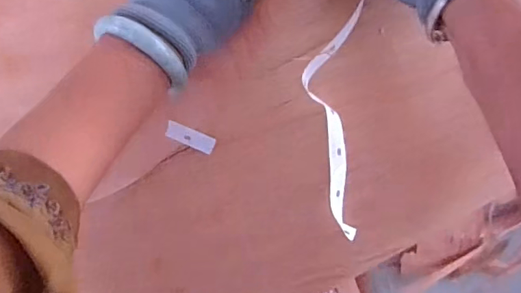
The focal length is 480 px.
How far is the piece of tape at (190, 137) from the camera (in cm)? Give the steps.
Endpoints: (166, 128), (214, 148)
Physical span ≈ 4.0 cm
Apparent span = sqrt((214 - 166)^2 + (148 - 128)^2) = 52 px
Depth = focal length * physical span / apparent span = 480 * 4.0 / 52 = 36.9 cm
